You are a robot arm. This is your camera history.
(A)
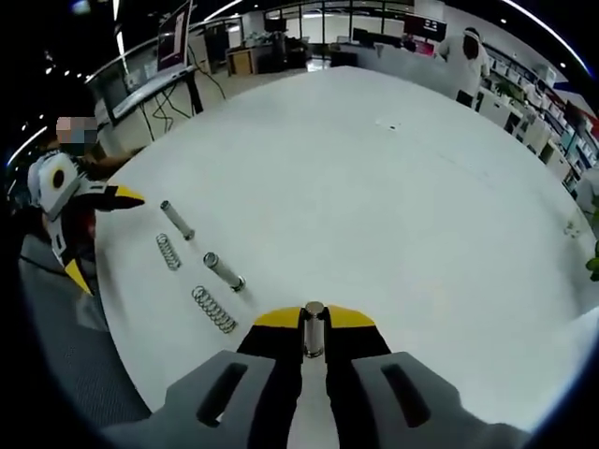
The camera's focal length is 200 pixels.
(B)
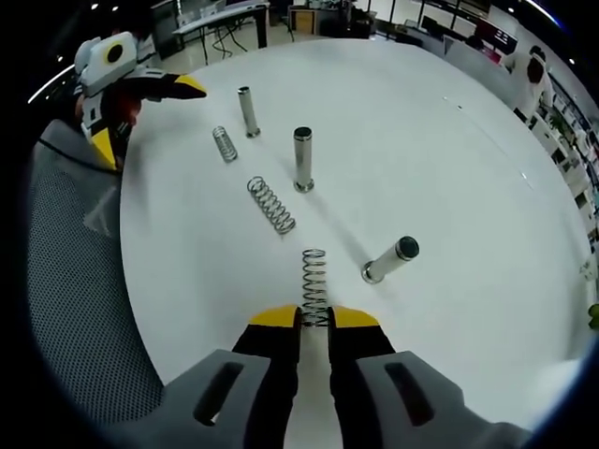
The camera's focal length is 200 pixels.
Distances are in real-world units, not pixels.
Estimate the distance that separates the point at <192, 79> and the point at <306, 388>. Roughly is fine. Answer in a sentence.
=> The real-world distance between the point at <192, 79> and the point at <306, 388> is approximately 13 inches.
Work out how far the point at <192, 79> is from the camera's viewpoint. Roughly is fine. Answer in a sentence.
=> From where the picture was taken, the point at <192, 79> is about 7 inches away.
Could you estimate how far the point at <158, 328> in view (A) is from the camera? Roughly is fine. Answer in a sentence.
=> Along the camera's viewing axis, the point at <158, 328> in view (A) is 6 inches out.
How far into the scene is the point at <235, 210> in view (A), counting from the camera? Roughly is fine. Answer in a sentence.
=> The depth at the point at <235, 210> in view (A) is 9 inches.
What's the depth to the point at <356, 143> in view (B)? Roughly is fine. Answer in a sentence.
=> The camera sees the point at <356, 143> in view (B) at a depth of 8 inches.
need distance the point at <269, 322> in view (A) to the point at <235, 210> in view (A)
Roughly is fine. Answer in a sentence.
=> The straight-line distance between the point at <269, 322> in view (A) and the point at <235, 210> in view (A) is 7 inches.
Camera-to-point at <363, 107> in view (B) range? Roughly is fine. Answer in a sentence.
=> The point at <363, 107> in view (B) is at a depth of 9 inches.
